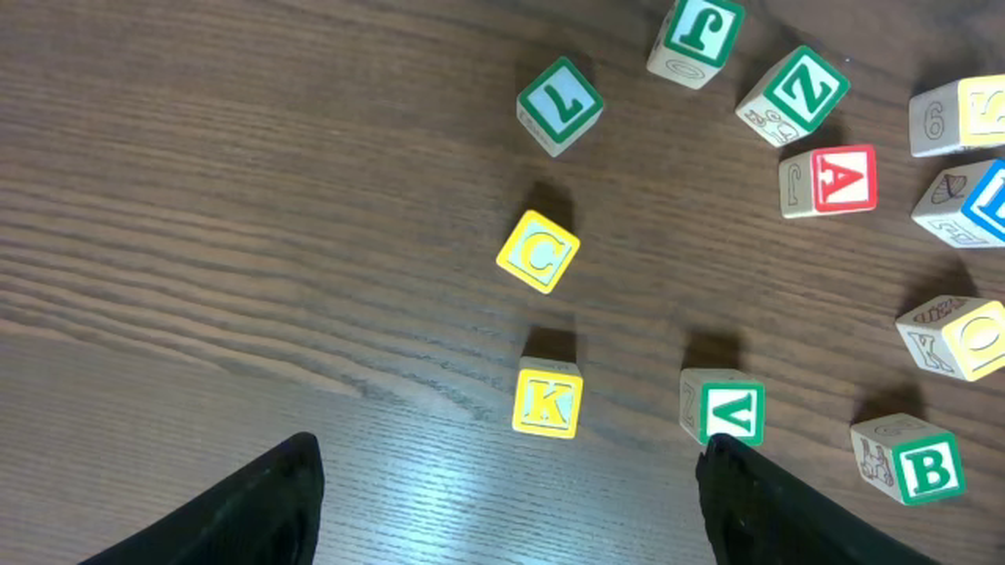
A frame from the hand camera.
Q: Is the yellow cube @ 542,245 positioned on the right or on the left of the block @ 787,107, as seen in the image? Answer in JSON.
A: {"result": "left"}
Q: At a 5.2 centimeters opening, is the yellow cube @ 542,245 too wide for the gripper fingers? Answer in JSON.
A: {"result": false}
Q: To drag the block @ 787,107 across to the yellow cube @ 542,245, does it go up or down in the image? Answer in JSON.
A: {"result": "down"}
